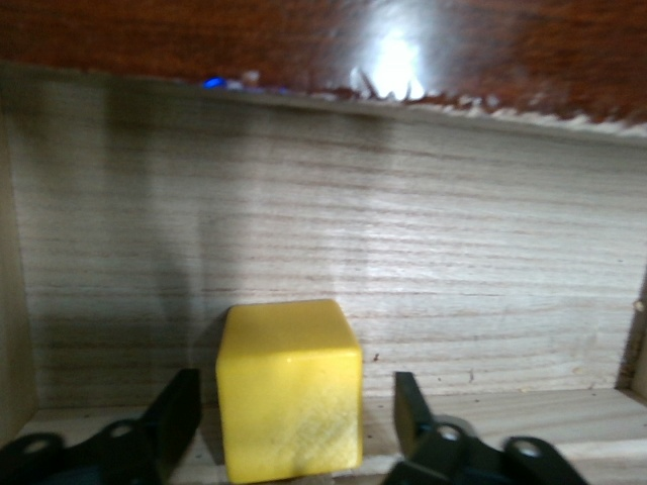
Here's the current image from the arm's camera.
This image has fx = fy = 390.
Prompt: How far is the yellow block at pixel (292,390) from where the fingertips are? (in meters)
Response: 0.033m

